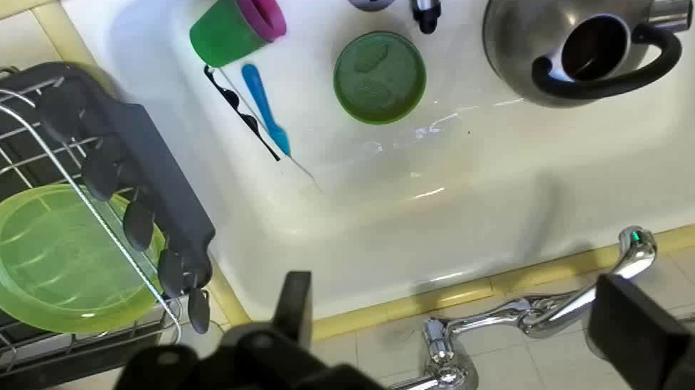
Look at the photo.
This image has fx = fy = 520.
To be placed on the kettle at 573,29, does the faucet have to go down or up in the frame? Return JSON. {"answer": "up"}
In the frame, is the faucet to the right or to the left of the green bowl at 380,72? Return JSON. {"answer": "right"}
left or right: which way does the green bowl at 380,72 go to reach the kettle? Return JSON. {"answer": "right"}
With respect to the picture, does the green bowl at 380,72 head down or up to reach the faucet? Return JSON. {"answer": "down"}
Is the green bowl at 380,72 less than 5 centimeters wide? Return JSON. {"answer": false}
